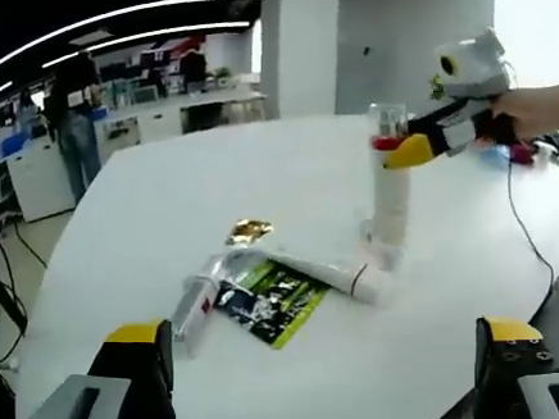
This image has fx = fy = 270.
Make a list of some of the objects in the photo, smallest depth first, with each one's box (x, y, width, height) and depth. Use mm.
clear plastic bottle: [368, 104, 42, 143]; 259 mm
white tube: [263, 251, 124, 51]; 298 mm
gold foil wrapper: [226, 219, 47, 26]; 422 mm

